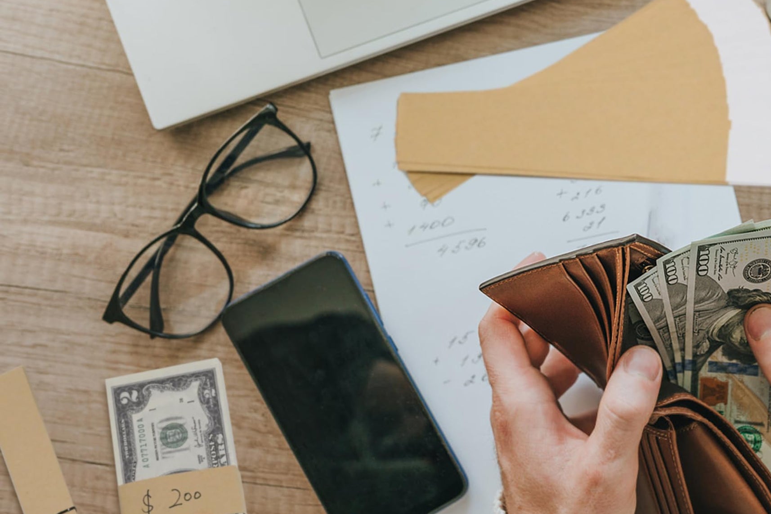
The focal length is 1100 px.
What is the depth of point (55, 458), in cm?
63.2
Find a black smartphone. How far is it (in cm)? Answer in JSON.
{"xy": [343, 403], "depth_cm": 62.3}
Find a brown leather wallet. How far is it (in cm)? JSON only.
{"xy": [680, 442], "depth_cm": 53.4}
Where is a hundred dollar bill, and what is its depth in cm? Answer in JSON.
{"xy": [727, 341], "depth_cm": 55.9}
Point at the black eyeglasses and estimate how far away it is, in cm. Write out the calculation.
Pixel: (187, 256)
Edges: (136, 330), (292, 132)
Size in the image = √((292 - 136)² + (330 - 132)²) = 252 px
True size ≈ 14.6 cm
Depth = focal length · true size / size in the image = 1100 · 14.6 / 252 = 63.7 cm
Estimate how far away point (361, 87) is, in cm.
63.9
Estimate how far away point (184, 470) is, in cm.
63.2
